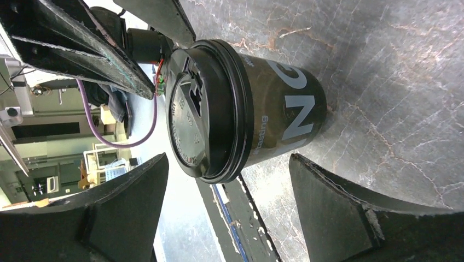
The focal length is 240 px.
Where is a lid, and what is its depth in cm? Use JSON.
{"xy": [200, 101], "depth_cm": 12.5}
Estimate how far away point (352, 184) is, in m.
0.09
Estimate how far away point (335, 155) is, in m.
0.18
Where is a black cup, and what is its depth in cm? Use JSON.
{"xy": [247, 103], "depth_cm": 11.6}
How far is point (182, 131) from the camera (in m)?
0.15
